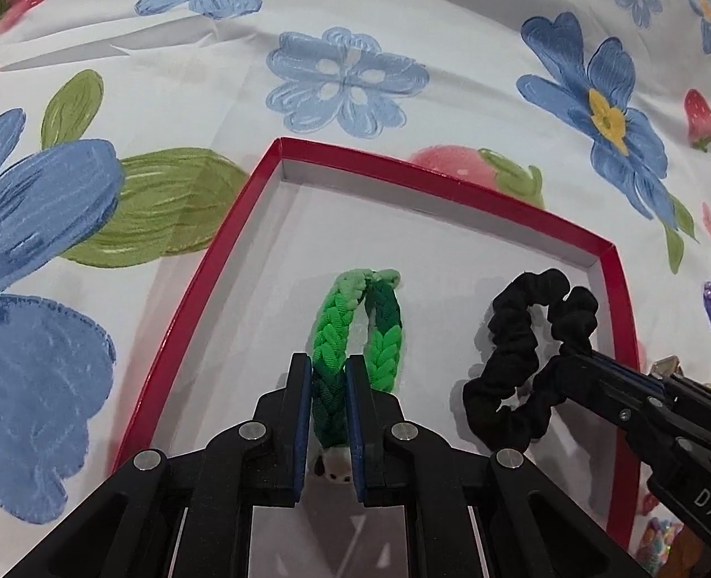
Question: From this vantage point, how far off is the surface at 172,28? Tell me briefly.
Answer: Roughly 173 millimetres from the viewpoint.

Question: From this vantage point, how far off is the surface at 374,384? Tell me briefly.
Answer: Roughly 127 millimetres from the viewpoint.

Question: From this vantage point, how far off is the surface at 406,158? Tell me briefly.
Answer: Roughly 193 millimetres from the viewpoint.

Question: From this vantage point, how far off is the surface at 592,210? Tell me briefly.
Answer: Roughly 209 millimetres from the viewpoint.

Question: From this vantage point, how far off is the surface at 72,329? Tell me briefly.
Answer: Roughly 109 millimetres from the viewpoint.

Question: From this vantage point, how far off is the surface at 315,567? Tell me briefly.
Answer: Roughly 98 millimetres from the viewpoint.

